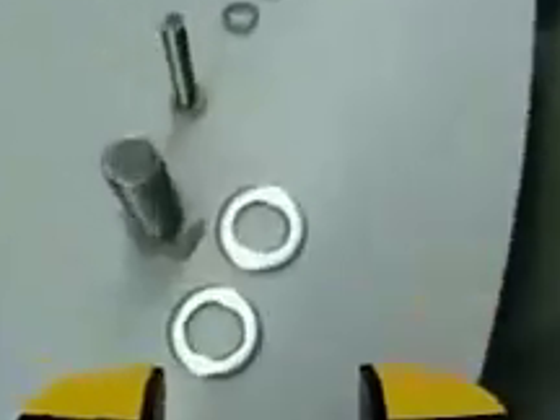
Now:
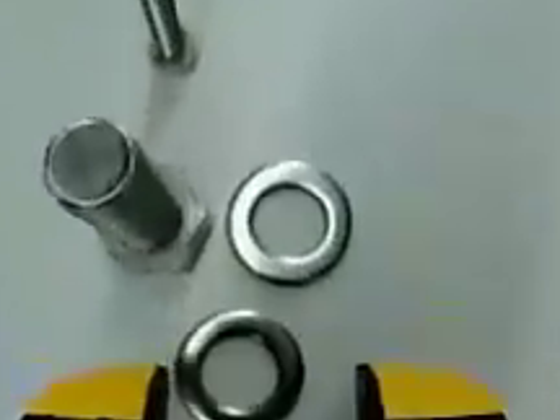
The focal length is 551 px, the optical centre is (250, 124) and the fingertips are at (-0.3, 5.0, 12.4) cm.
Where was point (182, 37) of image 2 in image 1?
[196, 91]
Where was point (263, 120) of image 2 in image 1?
[255, 158]
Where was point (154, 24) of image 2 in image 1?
[176, 82]
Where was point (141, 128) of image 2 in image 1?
[161, 154]
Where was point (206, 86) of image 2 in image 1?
[212, 129]
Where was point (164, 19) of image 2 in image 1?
[184, 78]
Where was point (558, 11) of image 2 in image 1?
[492, 93]
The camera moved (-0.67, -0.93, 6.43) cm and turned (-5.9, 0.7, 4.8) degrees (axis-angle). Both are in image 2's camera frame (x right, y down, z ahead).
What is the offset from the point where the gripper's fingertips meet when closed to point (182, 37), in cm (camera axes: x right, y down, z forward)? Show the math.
In image 1: (196, 91)
Lens distortion: small
Corrected for the turn = (196, 91) rotated by (5.9, -0.7, -4.8) degrees = (184, 38)
Shift in x = 184 - 182 = 2 px, too small to triangulate
Estimated depth ≈ 17.0 cm
Right of the camera = (x - centre x) · depth / focal length = (182 - 250) · 17.0 / 551 = -2.1 cm
Down from the camera = (y - centre y) · depth / focal length = (37 - 124) · 17.0 / 551 = -2.7 cm
From the fingertips = (right, down, depth) - fingertips = (-2.1, -2.7, 17.0) - (-0.3, 5.0, 12.4) = (-1.8, -7.7, 4.6) cm
Is that point where the fingertips would close? no
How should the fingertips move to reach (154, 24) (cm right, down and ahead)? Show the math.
In image 1: (176, 82)
Lens distortion: too large to triangulate
Estimated depth ≈ 15.7 cm
Right of the camera = (x - centre x) · depth / focal length = (154 - 250) · 15.7 / 551 = -2.7 cm
Down from the camera = (y - centre y) · depth / focal length = (24 - 124) · 15.7 / 551 = -2.8 cm
From the fingertips = (right, down, depth) - fingertips = (-2.7, -2.8, 15.7) - (-0.3, 5.0, 12.4) = (-2.4, -7.8, 3.3) cm
Is that point where the fingertips would close? no
